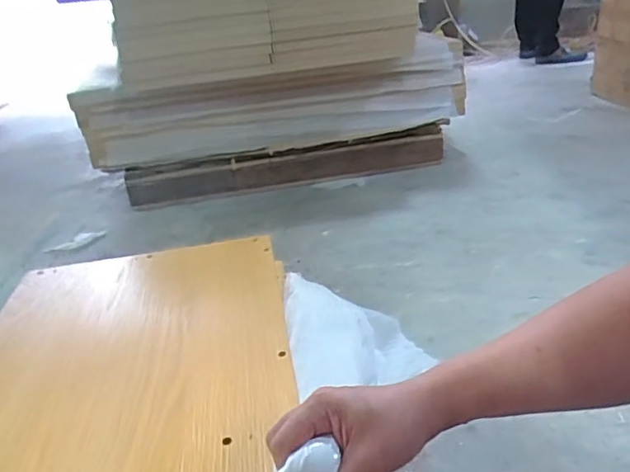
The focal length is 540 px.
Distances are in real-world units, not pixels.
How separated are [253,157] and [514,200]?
0.744 metres

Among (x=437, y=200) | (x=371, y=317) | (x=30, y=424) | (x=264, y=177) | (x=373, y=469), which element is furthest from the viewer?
(x=264, y=177)

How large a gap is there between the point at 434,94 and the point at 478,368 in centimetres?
144.5

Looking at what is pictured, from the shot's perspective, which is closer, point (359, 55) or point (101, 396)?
point (101, 396)

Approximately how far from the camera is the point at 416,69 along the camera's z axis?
163.4cm

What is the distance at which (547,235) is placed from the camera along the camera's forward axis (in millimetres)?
1256

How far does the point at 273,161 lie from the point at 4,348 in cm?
104.2

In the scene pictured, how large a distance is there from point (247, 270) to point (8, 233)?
3.863 feet

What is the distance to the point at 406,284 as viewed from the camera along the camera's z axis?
3.736 feet

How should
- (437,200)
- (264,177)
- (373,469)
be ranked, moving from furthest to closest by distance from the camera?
(264,177), (437,200), (373,469)

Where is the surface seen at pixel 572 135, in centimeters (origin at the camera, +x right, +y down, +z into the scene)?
(86.1, -33.5, 181.8)

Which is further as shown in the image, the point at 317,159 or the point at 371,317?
the point at 317,159

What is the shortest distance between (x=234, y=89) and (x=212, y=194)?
0.314 m

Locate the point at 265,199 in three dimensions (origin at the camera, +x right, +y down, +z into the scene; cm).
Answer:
(-14.6, -10.9, 161.9)

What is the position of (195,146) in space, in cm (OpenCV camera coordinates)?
(-35.3, -26.5, 161.1)

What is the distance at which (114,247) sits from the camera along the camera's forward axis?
1.479 meters

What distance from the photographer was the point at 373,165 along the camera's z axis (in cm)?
170.3

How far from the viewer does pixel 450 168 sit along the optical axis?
1.669 m

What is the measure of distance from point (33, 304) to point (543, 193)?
1226 mm

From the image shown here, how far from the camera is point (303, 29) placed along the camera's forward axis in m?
1.394

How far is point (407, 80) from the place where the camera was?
1634 millimetres

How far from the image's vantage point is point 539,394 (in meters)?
0.370

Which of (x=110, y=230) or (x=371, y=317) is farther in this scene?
(x=110, y=230)
